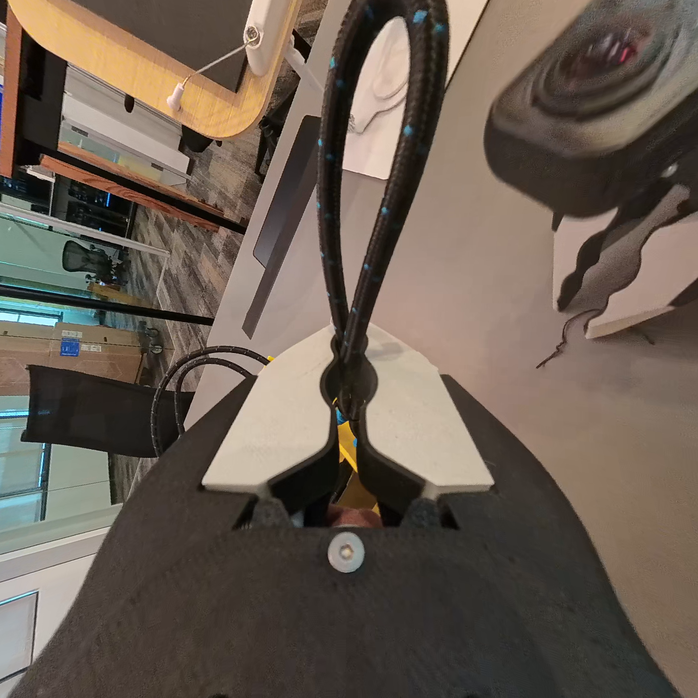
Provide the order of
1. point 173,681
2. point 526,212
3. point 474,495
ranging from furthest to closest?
point 526,212 > point 474,495 > point 173,681

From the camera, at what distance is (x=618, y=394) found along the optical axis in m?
0.193

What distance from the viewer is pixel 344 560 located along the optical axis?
0.052 meters

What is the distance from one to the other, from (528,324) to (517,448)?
0.651 feet

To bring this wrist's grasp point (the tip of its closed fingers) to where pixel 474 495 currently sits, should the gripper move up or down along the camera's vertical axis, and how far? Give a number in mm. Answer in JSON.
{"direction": "down", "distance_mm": 41}

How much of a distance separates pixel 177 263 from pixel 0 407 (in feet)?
14.137

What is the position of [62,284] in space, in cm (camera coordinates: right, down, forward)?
(-481.6, -108.4, 492.0)

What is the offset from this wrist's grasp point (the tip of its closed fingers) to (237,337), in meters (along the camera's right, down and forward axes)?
(-0.228, -0.014, 0.457)

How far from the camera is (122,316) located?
15.210 feet

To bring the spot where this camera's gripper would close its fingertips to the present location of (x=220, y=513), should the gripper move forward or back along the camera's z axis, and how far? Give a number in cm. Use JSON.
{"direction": "back", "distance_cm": 8.4}

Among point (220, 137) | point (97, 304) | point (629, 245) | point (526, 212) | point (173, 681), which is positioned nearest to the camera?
point (173, 681)

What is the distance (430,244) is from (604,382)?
7.46 inches

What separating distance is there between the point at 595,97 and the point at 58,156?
2025mm

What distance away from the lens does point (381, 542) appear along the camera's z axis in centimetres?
5.0

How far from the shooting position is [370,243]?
0.232 feet

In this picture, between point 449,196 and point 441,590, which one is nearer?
point 441,590

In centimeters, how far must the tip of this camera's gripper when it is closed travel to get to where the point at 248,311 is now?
47.9

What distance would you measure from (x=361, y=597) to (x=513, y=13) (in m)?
0.433

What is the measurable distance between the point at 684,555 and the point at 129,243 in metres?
4.473

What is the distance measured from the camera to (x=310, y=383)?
0.091 metres

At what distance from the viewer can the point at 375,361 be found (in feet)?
0.328

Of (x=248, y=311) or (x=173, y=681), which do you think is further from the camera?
(x=248, y=311)

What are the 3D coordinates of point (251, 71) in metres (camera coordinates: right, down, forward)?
(-0.082, -0.235, 0.248)

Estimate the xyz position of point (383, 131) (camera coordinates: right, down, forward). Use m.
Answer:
(0.043, -0.267, 0.359)

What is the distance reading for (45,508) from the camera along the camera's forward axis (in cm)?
396.4

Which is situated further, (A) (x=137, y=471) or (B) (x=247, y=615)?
(A) (x=137, y=471)

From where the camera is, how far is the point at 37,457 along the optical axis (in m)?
4.437
